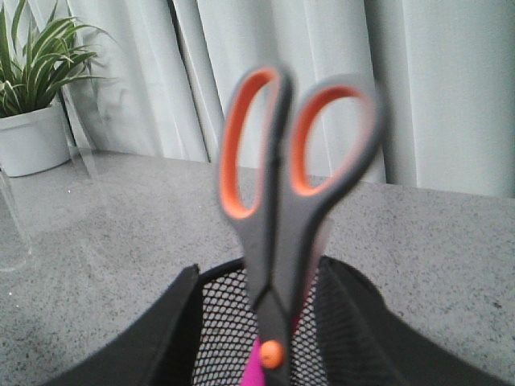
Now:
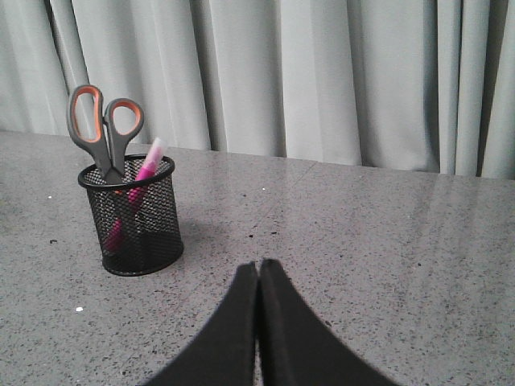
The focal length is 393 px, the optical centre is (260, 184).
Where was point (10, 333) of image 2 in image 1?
out of view
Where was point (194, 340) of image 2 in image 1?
on the gripper
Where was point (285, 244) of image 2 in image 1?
out of view
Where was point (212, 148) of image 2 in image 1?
[387, 177]
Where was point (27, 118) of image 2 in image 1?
[157, 140]
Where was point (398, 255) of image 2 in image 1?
out of view
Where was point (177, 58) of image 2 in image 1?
[337, 44]
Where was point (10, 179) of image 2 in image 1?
[117, 229]
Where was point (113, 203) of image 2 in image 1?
out of view
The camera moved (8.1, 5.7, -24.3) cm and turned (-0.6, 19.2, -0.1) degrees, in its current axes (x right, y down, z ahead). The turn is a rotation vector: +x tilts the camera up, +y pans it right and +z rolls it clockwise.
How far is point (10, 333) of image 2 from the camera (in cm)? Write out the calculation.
In image 1: out of view, so can't triangulate
Estimated depth ≈ 31.6 cm
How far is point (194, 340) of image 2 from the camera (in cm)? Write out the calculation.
In image 1: it moves with the camera, so can't triangulate
Estimated depth ≈ 7.5 cm
